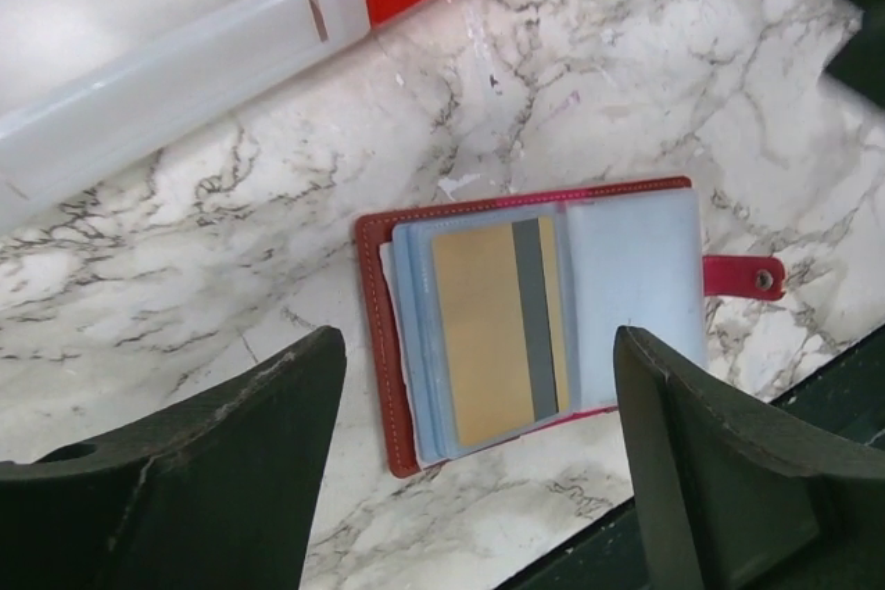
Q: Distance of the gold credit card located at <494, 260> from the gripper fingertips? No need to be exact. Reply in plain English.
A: I'd put it at 9 cm.
